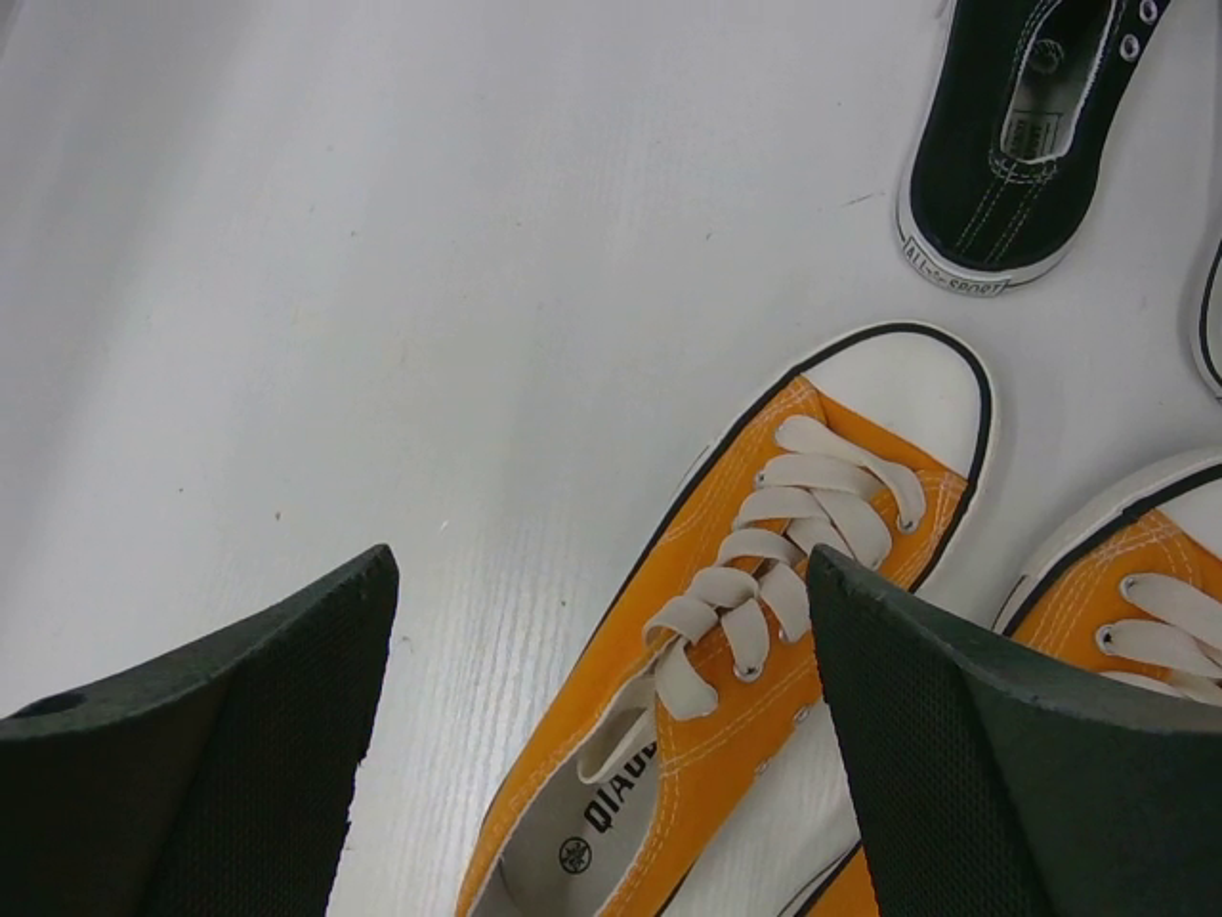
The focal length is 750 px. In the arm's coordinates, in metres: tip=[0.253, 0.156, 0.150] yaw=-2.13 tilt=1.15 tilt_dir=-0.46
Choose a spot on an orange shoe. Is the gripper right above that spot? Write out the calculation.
Orange shoe: pixel (860, 457)
Spot straight below the gripper: (666, 604)
Error right in the image ≈ 0.061 m
Error up in the image ≈ 0.042 m
Image right, in the arm's axes = (cos(yaw), sin(yaw)) = (cos(-2.13), sin(-2.13)) = (-0.531, -0.848)
Image up, in the arm's axes = (-sin(yaw), cos(yaw)) = (0.848, -0.531)
Move = error right * image right + error up * image up = 0.061 * (-0.531, -0.848) + 0.042 * (0.848, -0.531) = (0.003, -0.074) m
Goal = tip + move = (0.253, 0.156) + (0.003, -0.074) = (0.256, 0.082) m
Distance to move = sqrt(0.003^2 + (-0.074)^2) = 0.074 m
Lined up (within 0.02 m)? 0.074 >= 0.02, so no
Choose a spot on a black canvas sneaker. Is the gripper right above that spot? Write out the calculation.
Black canvas sneaker: pixel (1037, 71)
Spot straight below the gripper: (666, 604)
Error right in the image ≈ 0.127 m
Error up in the image ≈ 0.162 m
Image right, in the arm's axes = (cos(yaw), sin(yaw)) = (cos(-2.13), sin(-2.13)) = (-0.531, -0.848)
Image up, in the arm's axes = (-sin(yaw), cos(yaw)) = (0.848, -0.531)
Move = error right * image right + error up * image up = 0.127 * (-0.531, -0.848) + 0.162 * (0.848, -0.531) = (0.070, -0.194) m
Goal = tip + move = (0.253, 0.156) + (0.070, -0.194) = (0.323, -0.038) m
Distance to move = sqrt(0.070^2 + (-0.194)^2) = 0.206 m
Lined up (within 0.02 m)? 0.206 >= 0.02, so no
